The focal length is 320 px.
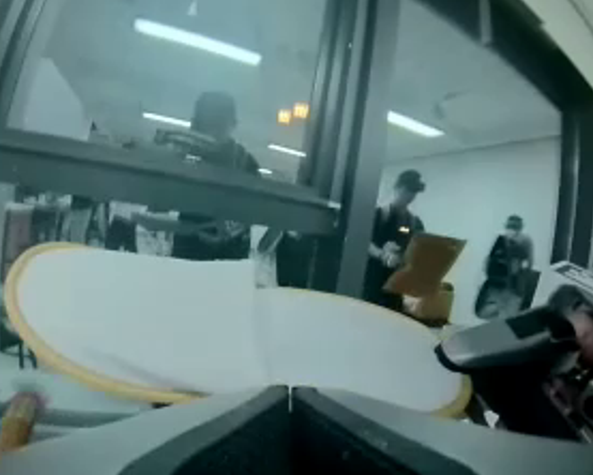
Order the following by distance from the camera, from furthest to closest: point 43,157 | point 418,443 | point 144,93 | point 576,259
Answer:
point 576,259
point 144,93
point 43,157
point 418,443

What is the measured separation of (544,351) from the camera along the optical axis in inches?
7.30

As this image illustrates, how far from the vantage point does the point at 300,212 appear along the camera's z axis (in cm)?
72.1

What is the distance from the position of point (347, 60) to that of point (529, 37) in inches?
60.12

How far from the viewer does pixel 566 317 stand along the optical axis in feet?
0.657

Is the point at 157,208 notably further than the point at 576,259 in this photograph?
No

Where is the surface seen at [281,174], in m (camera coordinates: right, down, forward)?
(-0.040, -0.172, 0.863)

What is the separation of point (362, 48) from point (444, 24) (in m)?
0.936

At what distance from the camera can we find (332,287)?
76.3cm

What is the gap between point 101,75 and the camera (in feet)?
2.304

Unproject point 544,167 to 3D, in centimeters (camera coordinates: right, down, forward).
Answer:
(159.2, -44.1, 176.5)

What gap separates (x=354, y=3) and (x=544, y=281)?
85.8 cm

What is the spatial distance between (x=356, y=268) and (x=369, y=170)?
0.240 meters

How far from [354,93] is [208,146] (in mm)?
383

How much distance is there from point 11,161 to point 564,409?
806 mm

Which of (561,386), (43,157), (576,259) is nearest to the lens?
(561,386)

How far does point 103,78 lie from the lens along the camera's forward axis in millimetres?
706

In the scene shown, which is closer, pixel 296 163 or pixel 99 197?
pixel 99 197

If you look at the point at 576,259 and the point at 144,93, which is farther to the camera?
the point at 576,259

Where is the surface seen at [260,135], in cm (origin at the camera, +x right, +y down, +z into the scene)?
(-10.0, -28.3, 86.6)

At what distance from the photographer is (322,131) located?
0.803 meters

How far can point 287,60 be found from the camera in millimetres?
881

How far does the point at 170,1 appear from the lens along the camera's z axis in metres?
0.742
